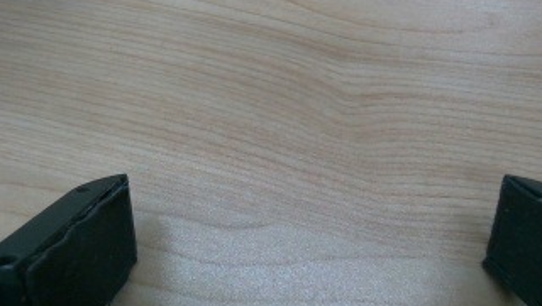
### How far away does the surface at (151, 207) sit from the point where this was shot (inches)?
It's roughly 4.1 in from the lens.

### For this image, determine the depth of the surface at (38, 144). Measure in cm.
About 11.4 cm.

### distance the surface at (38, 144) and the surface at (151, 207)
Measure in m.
Close to 0.044 m.

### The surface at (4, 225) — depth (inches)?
That's 4.0 in.

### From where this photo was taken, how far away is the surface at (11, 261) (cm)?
Maybe 5.6 cm.

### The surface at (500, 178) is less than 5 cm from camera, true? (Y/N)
N.

